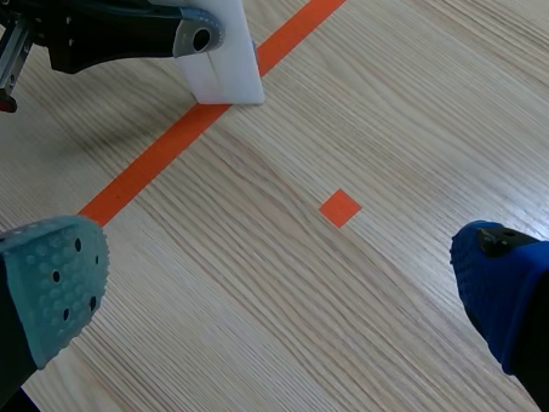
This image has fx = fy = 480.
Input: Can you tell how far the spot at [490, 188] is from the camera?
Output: Approx. 28.8 centimeters
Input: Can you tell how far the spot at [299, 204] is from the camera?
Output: Approx. 30.3 centimeters
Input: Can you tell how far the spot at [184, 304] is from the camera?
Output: Approx. 29.3 centimeters
